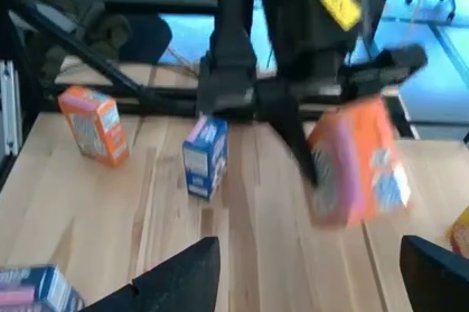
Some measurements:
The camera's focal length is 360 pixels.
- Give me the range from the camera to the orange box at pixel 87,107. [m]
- Somewhere near 0.541 m.
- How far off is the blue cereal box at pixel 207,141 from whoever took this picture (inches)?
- Close to 20.8 in.
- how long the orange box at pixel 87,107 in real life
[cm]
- About 13.8 cm, I think.
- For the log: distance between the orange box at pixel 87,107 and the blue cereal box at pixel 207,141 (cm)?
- Around 19.1 cm, point to point.
